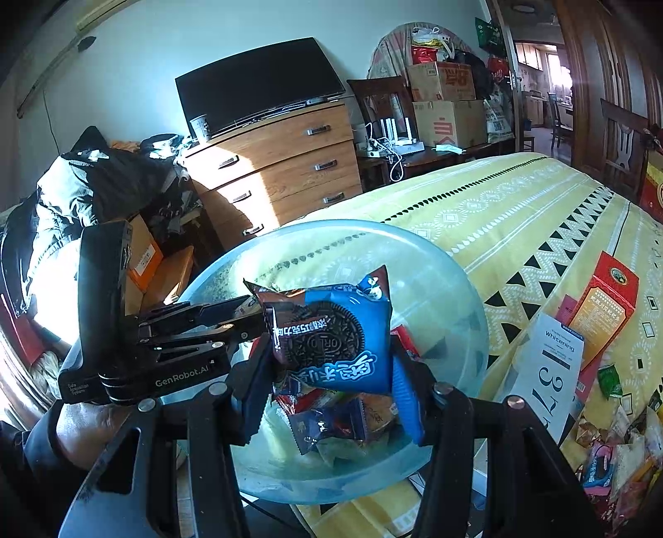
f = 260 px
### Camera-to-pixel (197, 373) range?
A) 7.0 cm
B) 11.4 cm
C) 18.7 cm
B) 11.4 cm

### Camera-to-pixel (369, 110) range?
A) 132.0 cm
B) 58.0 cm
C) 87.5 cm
A) 132.0 cm

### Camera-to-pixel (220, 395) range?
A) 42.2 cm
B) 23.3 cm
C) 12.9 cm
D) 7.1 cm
D) 7.1 cm

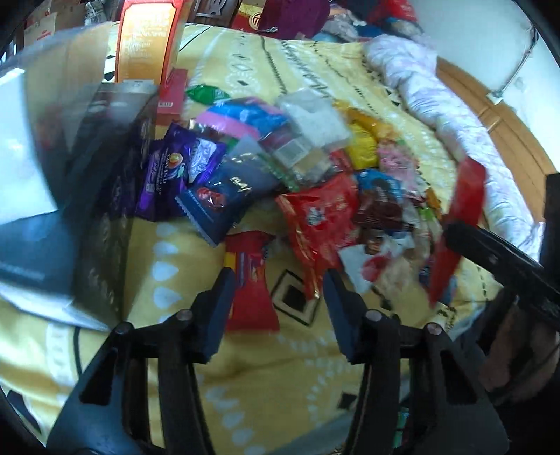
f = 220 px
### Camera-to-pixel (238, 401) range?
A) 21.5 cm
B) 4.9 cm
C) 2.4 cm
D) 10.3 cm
D) 10.3 cm

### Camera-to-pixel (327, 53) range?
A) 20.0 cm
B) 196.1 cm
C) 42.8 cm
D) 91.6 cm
D) 91.6 cm

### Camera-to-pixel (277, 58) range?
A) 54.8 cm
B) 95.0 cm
A) 54.8 cm

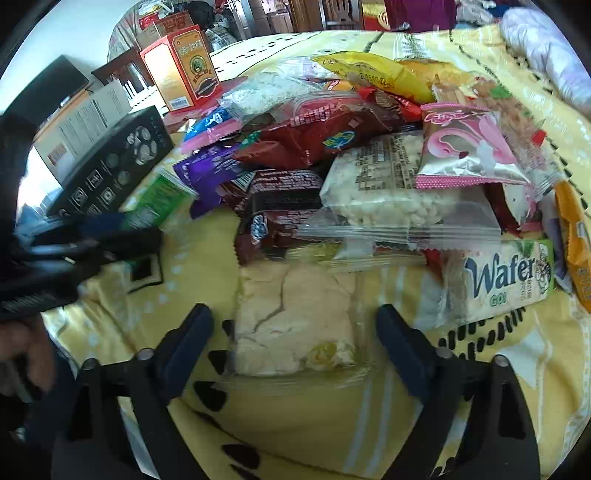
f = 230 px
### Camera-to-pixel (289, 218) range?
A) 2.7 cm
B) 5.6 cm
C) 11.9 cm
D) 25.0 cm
C) 11.9 cm

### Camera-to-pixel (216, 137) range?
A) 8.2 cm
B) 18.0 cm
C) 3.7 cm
B) 18.0 cm

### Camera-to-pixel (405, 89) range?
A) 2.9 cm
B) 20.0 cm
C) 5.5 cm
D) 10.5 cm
D) 10.5 cm

